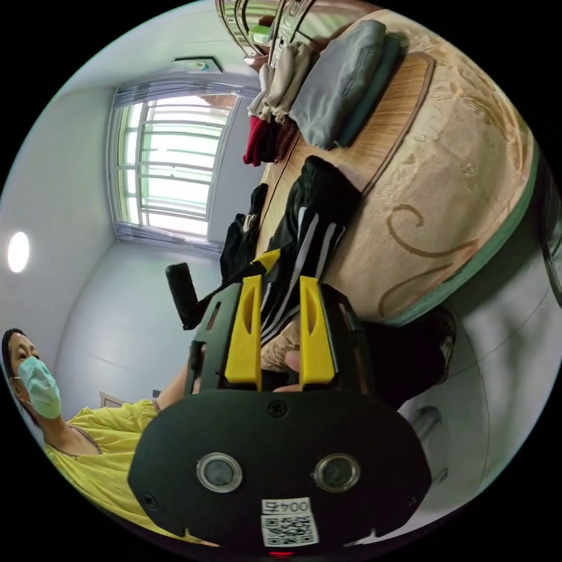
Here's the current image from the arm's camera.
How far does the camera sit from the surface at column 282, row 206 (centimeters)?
66.3 centimeters

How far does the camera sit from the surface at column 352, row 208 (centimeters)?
21.3 centimeters

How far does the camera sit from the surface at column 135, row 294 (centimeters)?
208.2 centimeters

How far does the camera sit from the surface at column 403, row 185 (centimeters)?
14.4 centimeters

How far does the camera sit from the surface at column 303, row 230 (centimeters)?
21.9 centimeters

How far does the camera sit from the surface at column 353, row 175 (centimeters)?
23.1 centimeters

